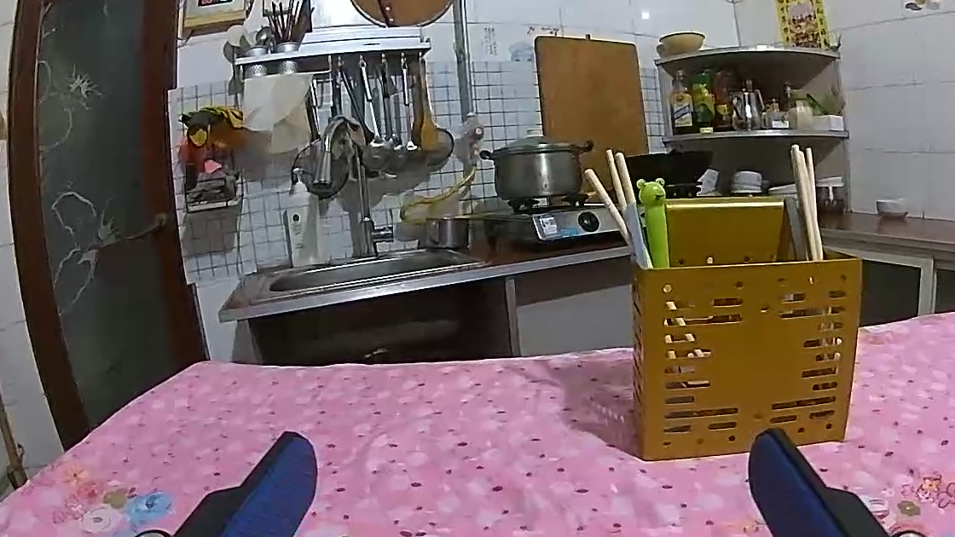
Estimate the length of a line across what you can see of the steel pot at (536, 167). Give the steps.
Actual size ≈ 16.8 cm
Opposite edges: (534, 136), (544, 197)
Size in the image = √((544 - 534)² + (197 - 136)²) = 62 px
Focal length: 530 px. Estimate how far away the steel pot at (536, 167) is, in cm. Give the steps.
Depth = focal length × actual size / size in the image = 530 × 16.8 / 62 = 143.6 cm
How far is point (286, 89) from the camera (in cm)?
126.8
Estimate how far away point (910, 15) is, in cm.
133.7
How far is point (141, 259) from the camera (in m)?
1.285
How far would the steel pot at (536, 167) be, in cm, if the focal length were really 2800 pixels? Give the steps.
Depth = focal length × actual size / size in the image = 2800 × 16.8 / 62 = 758.7 cm
